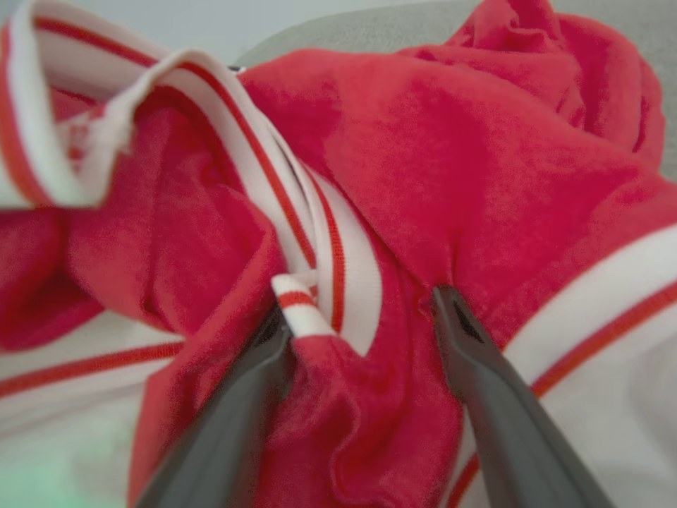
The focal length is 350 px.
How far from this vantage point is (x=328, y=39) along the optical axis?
0.203 meters

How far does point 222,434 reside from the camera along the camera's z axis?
67 millimetres

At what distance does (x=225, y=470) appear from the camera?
6.2 centimetres

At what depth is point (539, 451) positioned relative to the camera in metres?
0.059

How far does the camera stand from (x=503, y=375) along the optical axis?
2.91 inches

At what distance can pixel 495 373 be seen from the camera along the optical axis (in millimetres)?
75

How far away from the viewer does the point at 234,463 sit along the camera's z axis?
2.51 inches
